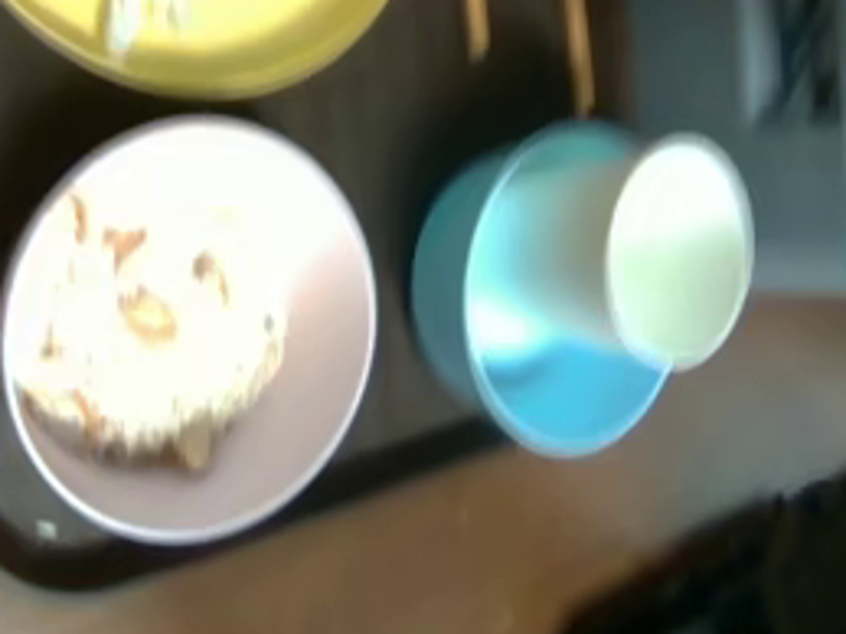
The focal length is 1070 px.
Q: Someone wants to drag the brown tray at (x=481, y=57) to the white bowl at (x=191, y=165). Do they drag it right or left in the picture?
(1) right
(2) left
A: (2)
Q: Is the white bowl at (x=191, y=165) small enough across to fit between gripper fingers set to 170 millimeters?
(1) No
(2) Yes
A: (2)
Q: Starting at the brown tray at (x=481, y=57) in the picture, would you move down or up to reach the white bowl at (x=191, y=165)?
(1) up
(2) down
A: (2)
